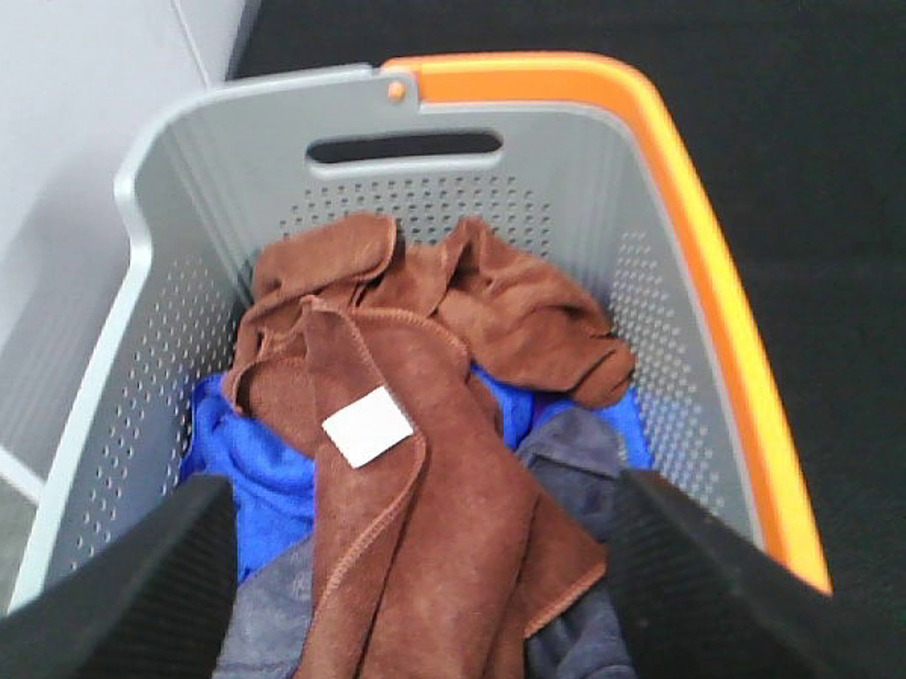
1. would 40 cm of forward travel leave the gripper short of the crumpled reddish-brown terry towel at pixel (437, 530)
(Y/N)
N
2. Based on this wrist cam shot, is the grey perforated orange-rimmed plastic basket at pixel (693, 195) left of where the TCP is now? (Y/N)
N
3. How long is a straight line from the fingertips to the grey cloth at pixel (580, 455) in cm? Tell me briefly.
That's about 27.5 cm.
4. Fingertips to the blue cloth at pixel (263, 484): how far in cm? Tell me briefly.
I estimate 27.2 cm.
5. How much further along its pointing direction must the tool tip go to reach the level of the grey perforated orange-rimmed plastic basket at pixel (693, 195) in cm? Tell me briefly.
Around 21.0 cm forward.
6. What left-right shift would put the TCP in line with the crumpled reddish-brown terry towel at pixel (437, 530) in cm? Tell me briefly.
Close to 1.1 cm to the right.
